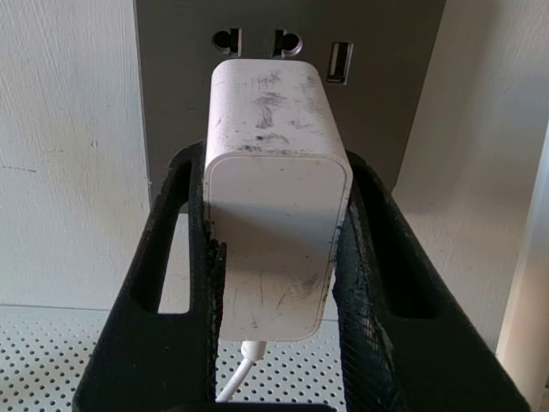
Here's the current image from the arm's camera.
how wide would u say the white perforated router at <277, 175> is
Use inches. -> Maybe 1.1 inches.
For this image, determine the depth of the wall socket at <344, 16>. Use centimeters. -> I'd estimate 15.3 centimeters.
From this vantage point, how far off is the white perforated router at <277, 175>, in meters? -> Looks like 0.101 meters.
